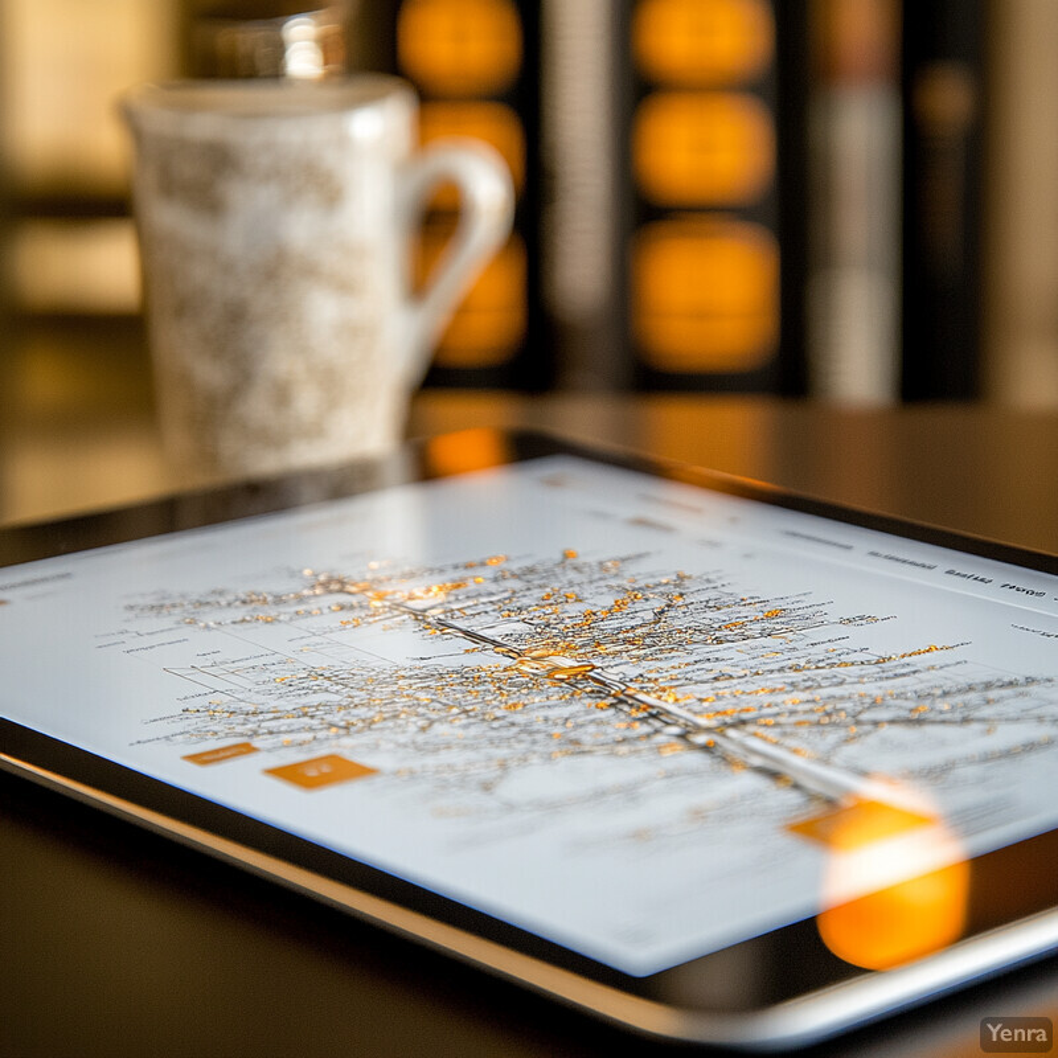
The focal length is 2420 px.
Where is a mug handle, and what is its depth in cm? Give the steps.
Location: (464, 241)
Opposite edges: (414, 381), (475, 140)
Apparent size = √((475 - 414)² + (381 - 140)²) = 249 px
Physical size ≈ 6.6 cm
Depth = focal length · physical size / apparent size = 2420 · 6.6 / 249 = 64.1 cm
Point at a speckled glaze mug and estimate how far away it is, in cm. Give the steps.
Location: (296, 266)
Opposite edges: (257, 472), (328, 83)
Apparent size = √((328 - 257)² + (472 - 83)²) = 395 px
Physical size ≈ 10.1 cm
Depth = focal length · physical size / apparent size = 2420 · 10.1 / 395 = 61.9 cm
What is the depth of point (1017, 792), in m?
0.412
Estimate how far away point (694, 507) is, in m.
0.541
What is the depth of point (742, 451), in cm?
67.2
